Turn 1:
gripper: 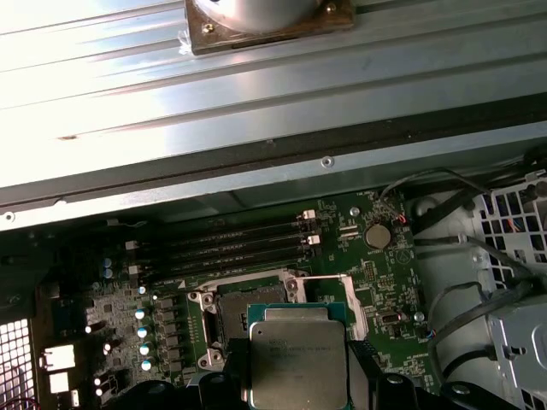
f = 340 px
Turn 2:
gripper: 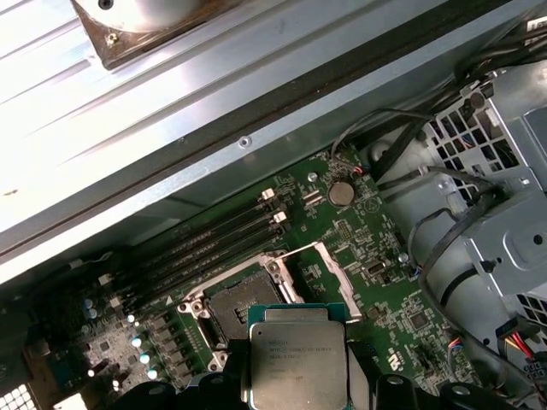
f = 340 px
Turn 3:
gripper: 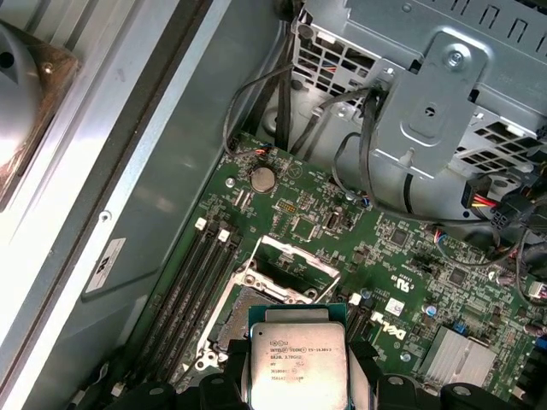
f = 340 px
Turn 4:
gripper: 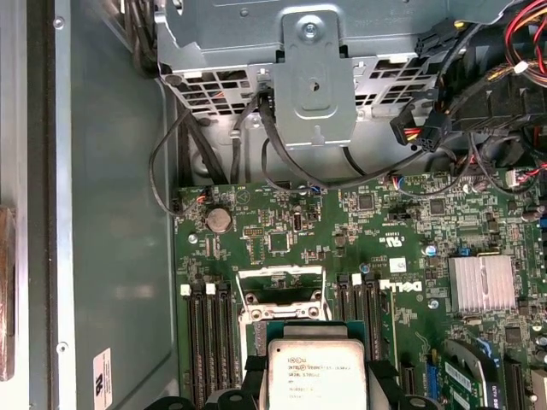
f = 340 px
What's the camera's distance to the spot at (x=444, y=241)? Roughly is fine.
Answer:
The spot at (x=444, y=241) sits about 0.28 m away.
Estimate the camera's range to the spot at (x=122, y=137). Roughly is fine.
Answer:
The camera is 0.21 m from the spot at (x=122, y=137).
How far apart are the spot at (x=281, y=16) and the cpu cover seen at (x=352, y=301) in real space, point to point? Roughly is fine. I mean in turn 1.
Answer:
Estimated: 0.26 m.
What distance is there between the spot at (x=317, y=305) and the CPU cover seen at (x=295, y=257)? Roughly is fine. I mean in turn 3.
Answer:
Best guess: 0.13 m.
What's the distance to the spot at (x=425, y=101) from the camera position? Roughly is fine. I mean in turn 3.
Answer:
Somewhere near 0.20 m.
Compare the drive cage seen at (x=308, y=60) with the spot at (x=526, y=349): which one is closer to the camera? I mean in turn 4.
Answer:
That would be the drive cage seen at (x=308, y=60).
